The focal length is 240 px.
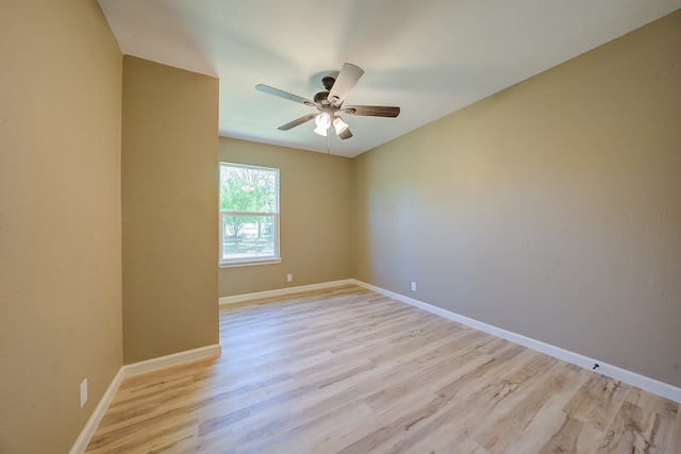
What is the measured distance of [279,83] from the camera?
2.31m

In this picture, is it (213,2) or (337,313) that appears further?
(337,313)

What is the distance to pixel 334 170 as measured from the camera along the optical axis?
15.0 feet

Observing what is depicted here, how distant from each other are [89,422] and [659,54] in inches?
167

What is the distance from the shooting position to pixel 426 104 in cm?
274

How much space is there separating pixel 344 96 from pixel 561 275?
96.1 inches

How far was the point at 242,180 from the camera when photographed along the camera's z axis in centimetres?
382

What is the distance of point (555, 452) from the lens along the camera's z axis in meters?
1.24

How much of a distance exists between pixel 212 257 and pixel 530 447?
2.53 metres

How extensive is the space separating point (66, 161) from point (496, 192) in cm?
331

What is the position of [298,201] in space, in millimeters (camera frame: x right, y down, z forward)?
(-750, -456, 4242)

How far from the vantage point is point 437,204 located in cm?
315

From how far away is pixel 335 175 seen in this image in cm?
459

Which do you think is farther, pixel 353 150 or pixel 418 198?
pixel 353 150

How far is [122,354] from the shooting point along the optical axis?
73.0 inches

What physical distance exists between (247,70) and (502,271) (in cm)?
317

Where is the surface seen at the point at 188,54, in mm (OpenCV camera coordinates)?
(-1219, -1386, 1911)

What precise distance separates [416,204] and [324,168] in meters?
1.91

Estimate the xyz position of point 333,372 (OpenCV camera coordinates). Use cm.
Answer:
(-6, 117, 191)

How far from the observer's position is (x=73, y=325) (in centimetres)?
121

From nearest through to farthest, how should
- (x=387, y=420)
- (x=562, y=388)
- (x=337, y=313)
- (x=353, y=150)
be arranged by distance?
1. (x=387, y=420)
2. (x=562, y=388)
3. (x=337, y=313)
4. (x=353, y=150)

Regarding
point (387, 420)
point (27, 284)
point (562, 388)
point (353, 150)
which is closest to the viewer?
point (27, 284)

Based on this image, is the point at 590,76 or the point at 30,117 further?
the point at 590,76
